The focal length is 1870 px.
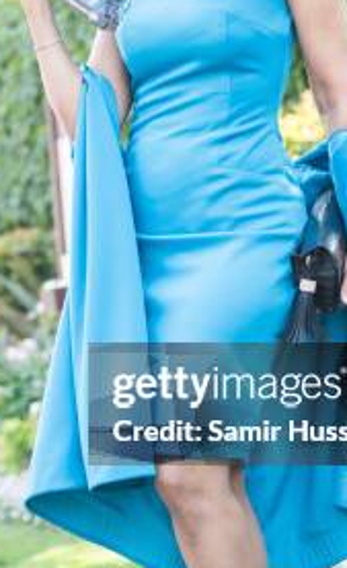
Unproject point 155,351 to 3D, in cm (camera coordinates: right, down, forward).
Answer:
(-4, 13, 371)

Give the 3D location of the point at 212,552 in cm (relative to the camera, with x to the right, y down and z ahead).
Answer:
(7, 51, 360)

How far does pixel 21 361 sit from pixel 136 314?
8852 mm

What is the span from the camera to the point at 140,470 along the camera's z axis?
355cm

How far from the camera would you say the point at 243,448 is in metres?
3.74

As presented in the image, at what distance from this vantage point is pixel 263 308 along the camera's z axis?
3.71 meters

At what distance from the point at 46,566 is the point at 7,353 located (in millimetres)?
4709

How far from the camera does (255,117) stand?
3.83m

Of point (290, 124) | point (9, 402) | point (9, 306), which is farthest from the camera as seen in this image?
point (9, 306)

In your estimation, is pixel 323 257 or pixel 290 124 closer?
pixel 323 257

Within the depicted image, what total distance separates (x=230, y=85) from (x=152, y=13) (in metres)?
0.22

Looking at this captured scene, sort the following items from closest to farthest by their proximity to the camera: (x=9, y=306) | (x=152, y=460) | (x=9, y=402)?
(x=152, y=460) < (x=9, y=402) < (x=9, y=306)

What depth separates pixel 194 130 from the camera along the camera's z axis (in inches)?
149

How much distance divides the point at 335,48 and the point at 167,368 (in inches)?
29.7

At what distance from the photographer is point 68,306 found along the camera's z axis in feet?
12.5

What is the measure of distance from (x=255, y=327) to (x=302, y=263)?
16 centimetres

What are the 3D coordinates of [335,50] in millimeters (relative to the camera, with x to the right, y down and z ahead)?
(335, -483, 3845)

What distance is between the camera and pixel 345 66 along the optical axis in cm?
386

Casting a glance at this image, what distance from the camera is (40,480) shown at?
3744 mm

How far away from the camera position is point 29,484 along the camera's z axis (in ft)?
12.4

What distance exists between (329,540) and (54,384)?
70cm

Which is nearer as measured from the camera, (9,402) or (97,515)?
(97,515)
